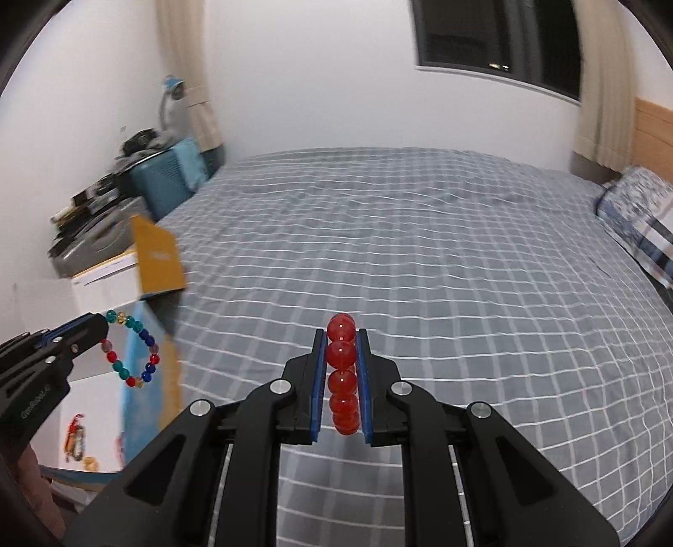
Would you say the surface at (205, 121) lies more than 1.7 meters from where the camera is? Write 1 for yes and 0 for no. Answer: 0
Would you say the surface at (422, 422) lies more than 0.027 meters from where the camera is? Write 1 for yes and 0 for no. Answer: 1
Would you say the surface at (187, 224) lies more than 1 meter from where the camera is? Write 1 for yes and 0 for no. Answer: 0
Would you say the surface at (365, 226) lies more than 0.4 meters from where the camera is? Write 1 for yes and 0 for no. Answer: 1
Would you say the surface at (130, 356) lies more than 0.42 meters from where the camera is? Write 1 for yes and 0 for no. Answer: 0
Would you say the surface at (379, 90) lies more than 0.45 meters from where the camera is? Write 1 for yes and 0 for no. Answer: 1
